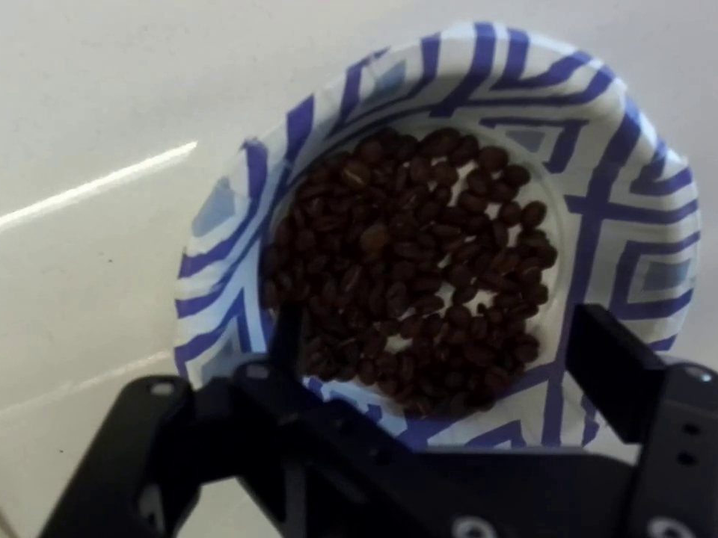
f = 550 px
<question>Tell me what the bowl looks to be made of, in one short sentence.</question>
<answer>It looks like thin disposable paper, judging by its crimped, uneven rim.</answer>
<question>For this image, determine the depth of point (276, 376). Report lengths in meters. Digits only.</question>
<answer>0.116</answer>
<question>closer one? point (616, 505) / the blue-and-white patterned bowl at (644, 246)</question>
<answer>point (616, 505)</answer>
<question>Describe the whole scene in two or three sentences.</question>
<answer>A white bowl with a blue geometric pattern sits on a glossy, pale surface, seen from above. Its bottom is mostly covered with dark brown beans that look like roasted coffee beans. Black gripper parts reach in along the lower edge of the view, and streaks of light reflect off the surface on the left.</answer>
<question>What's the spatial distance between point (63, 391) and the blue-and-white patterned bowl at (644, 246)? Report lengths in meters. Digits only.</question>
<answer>0.196</answer>
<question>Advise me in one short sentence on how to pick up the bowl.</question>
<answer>Grip the rim gently and keep it level so it doesn't crumple or spill its contents.</answer>
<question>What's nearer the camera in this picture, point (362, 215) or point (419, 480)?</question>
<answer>point (419, 480)</answer>
